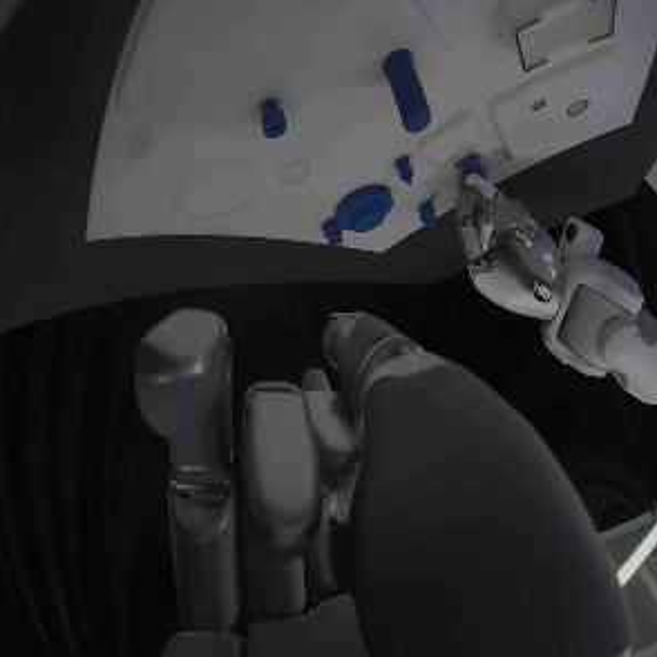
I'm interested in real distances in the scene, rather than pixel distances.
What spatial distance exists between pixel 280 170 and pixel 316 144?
0.145 ft

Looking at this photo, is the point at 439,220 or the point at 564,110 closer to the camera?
the point at 564,110

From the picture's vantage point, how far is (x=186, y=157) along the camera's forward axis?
184 mm

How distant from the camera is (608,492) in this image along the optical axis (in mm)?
763

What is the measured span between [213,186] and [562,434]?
1.222 meters

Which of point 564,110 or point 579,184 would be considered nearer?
point 564,110

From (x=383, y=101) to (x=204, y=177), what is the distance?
0.421 feet

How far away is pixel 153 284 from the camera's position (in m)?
0.312

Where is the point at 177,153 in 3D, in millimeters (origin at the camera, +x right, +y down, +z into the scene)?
(-98, -91, 177)

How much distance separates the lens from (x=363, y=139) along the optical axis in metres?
0.230

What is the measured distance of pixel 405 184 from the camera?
311 mm

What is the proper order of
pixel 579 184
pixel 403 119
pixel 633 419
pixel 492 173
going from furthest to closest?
pixel 633 419 > pixel 579 184 > pixel 492 173 > pixel 403 119

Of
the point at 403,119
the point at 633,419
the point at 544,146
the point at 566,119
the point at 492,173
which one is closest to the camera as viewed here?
the point at 403,119

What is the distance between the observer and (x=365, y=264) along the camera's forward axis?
1.761ft

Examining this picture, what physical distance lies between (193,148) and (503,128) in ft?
0.822

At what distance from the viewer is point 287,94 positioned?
15.5 centimetres

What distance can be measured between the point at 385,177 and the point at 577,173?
0.331 meters

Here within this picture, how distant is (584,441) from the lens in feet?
2.703

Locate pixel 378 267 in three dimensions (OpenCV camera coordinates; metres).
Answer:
(0.094, -0.096, 0.575)

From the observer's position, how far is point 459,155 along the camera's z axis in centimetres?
26.1

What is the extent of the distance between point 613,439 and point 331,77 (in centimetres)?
133.6

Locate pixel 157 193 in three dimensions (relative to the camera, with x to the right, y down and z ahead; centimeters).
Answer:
(-12.3, -8.0, 19.9)

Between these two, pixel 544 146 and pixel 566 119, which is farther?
pixel 544 146
